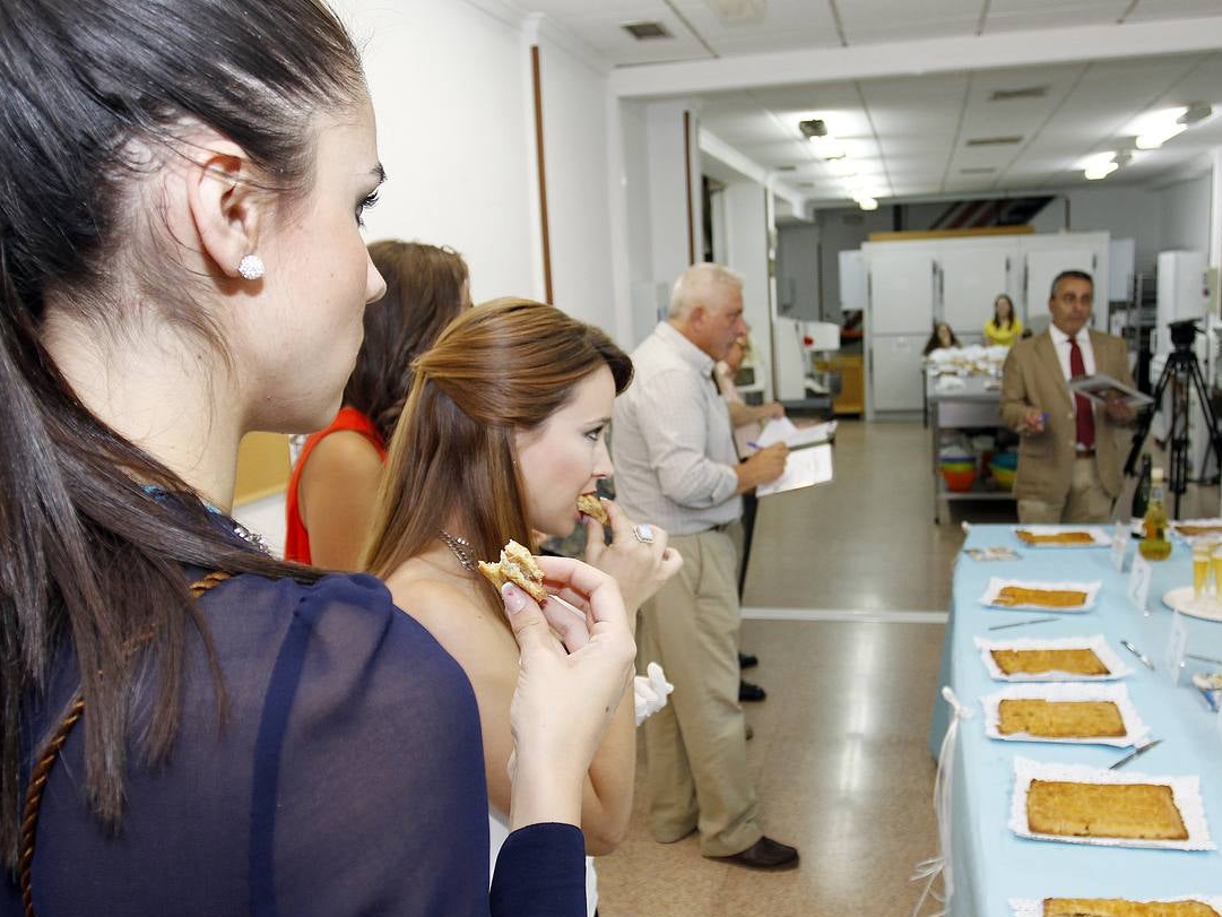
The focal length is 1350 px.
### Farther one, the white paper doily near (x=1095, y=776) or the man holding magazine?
The man holding magazine

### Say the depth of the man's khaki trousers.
3.32 metres

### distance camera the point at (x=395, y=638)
1.07 metres

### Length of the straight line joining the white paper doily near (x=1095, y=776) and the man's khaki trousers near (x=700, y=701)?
1.35 metres

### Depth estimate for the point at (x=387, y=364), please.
2.27 metres

